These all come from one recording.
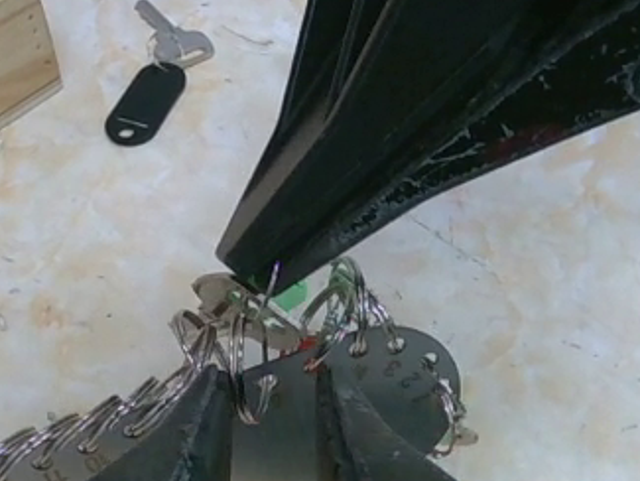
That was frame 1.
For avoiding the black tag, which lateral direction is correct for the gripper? Right.
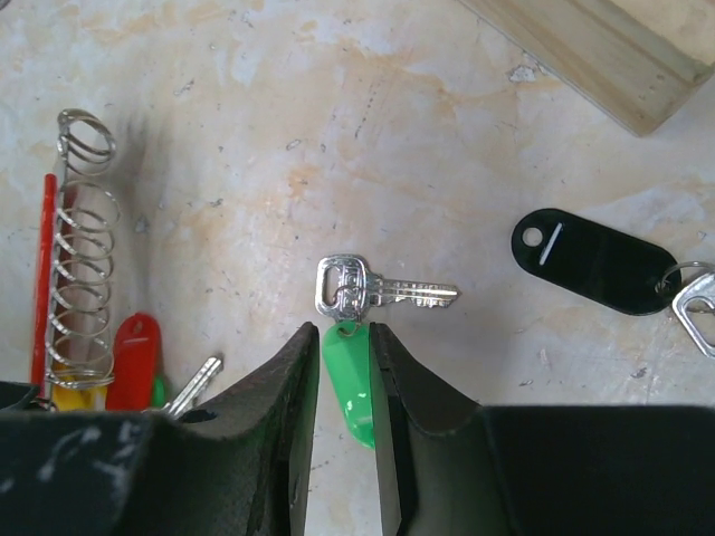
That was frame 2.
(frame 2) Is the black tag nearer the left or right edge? Right.
